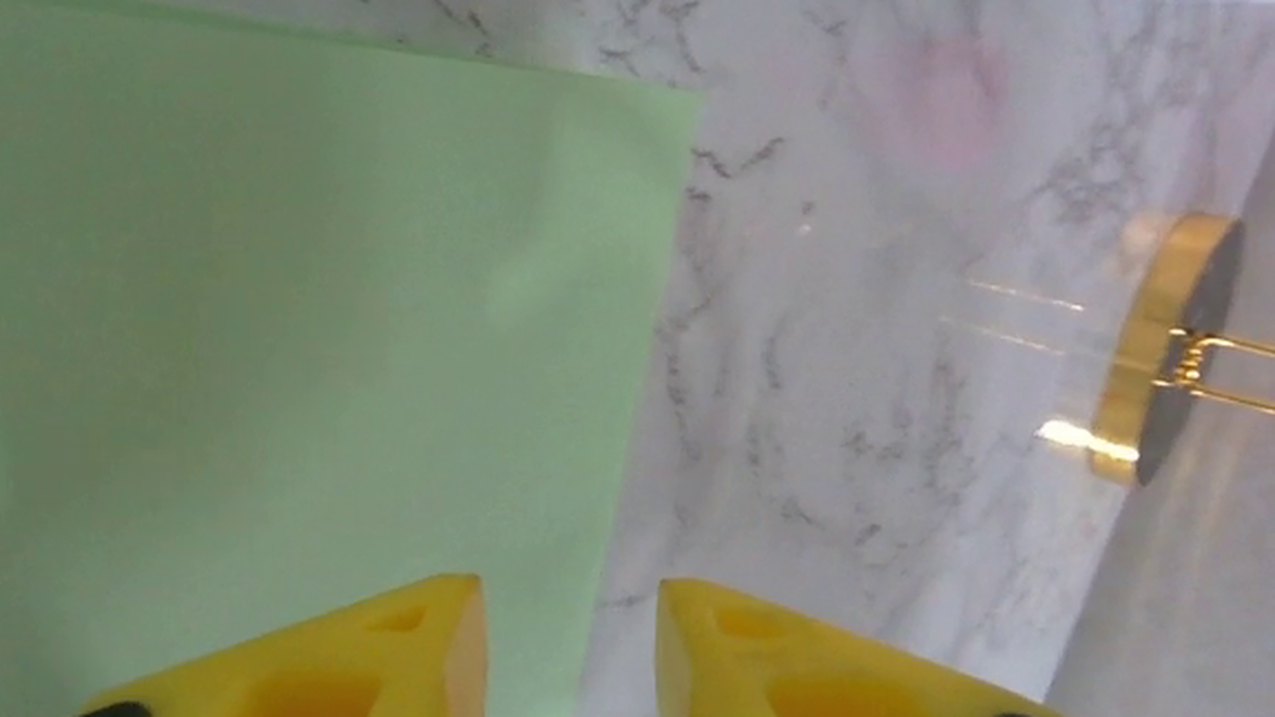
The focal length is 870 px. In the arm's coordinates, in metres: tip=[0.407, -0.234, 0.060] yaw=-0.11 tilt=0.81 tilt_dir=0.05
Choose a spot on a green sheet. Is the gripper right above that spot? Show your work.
Green sheet: pixel (293, 302)
Where the gripper would land: (342, 467)
Gap right in the picture ≈ -0.005 m
Gap up in the picture ≈ 0.026 m
Picture right, in the arm's axes = (cos(yaw), sin(yaw)) = (cos(-0.11), sin(-0.11)) = (0.994, -0.110)
Picture up, in the arm's axes = (-sin(yaw), cos(yaw)) = (0.110, 0.994)
Move = gap right × picture right + gap up × picture up = -0.005 × (0.994, -0.110) + 0.026 × (0.110, 0.994) = (-0.002, 0.026) m
New position = tip + move = (0.407, -0.234) + (-0.002, 0.026) = (0.405, -0.208) m
Distance to move = √((-0.002)² + 0.026²) = 0.026 m
Lined up (within 0.02 m)? 0.026 ≥ 0.02, so no
